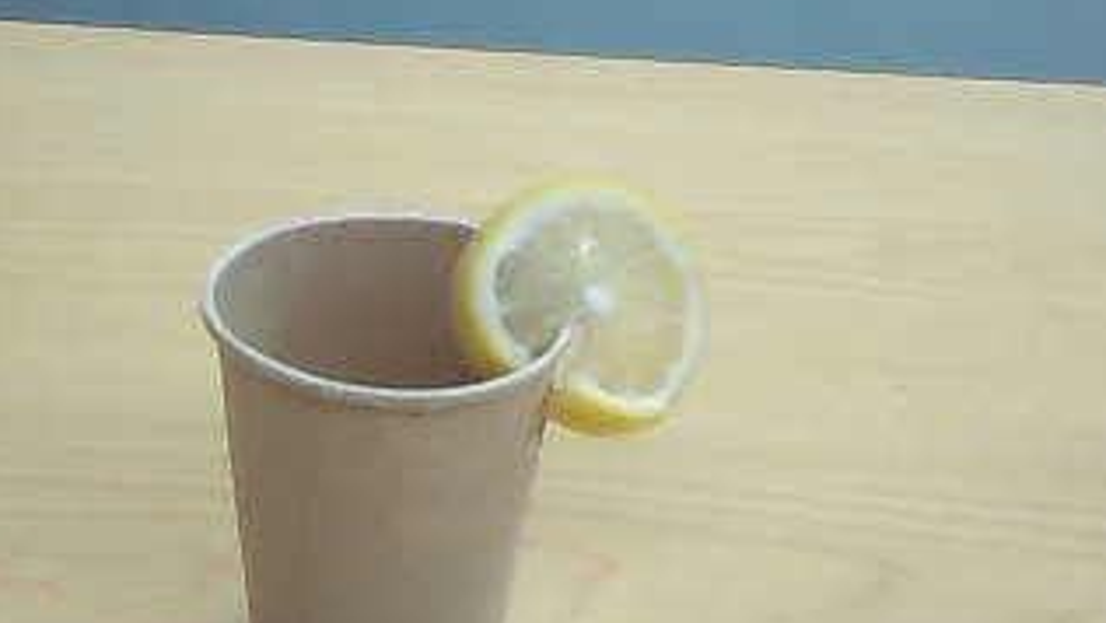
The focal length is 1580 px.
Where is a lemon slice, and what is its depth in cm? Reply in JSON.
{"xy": [579, 309], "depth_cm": 31.3}
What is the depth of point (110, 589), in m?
0.374
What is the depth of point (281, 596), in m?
0.326
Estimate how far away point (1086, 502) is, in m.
0.433
